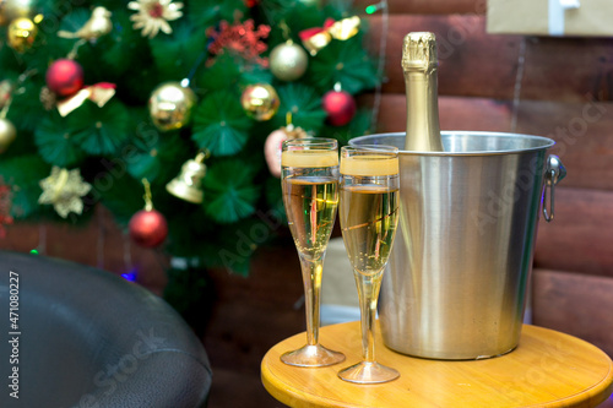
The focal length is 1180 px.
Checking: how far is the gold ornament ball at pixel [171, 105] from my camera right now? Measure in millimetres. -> 1657
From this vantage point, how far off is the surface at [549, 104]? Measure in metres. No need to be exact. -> 1.66
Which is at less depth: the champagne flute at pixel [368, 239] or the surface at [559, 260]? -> champagne flute at pixel [368, 239]
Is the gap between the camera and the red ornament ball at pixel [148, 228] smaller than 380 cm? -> yep
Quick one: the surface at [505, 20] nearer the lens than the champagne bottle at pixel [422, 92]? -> nope
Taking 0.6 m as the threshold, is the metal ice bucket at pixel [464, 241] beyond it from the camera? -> yep
